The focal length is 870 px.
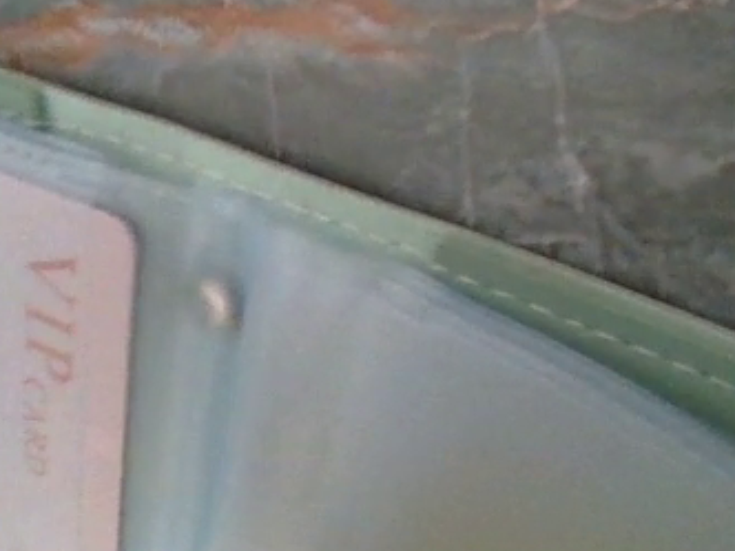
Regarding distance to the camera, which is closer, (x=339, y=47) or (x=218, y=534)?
(x=339, y=47)

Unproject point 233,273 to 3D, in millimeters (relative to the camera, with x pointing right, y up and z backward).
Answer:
(-13, 0, -86)

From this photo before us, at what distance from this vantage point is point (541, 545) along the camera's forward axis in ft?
0.262

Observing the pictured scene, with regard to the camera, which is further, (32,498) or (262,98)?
(32,498)

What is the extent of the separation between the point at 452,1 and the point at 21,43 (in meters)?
0.049

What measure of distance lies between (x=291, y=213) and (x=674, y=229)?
34 millimetres

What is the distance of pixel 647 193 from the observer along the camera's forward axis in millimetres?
69

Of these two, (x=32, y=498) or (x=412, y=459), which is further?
(x=32, y=498)

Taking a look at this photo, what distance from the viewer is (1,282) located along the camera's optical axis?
9.8 centimetres

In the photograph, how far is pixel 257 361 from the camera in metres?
0.088

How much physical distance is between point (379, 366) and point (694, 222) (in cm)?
3.0

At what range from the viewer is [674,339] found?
7.0 cm

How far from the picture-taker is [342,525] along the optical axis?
0.293 feet

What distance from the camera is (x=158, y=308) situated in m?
0.091

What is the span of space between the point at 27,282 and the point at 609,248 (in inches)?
2.51

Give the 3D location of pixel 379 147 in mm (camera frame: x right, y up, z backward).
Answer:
(1, 11, -77)

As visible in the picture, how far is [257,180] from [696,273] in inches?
1.55

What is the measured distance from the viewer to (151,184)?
0.087 metres

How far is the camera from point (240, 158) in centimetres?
8.2

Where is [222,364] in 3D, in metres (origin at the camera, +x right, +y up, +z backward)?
(-0.015, -0.009, -0.090)
